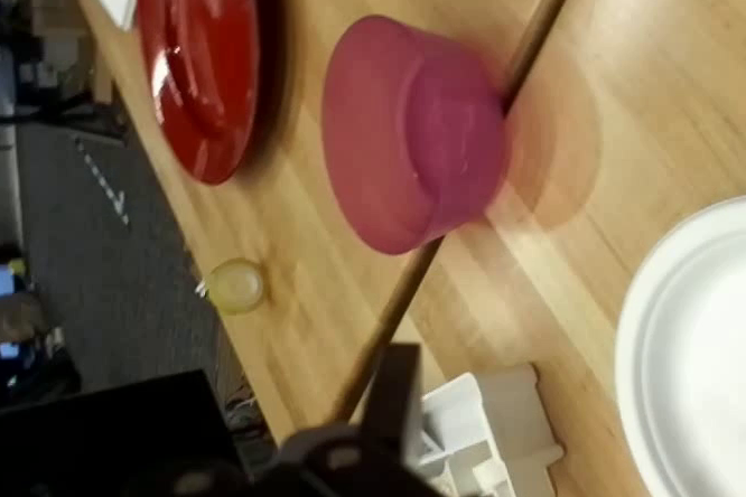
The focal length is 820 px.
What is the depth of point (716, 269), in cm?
31.0
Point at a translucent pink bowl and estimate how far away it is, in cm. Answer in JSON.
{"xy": [413, 129], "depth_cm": 39.7}
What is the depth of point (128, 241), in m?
4.15
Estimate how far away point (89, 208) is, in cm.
456.1
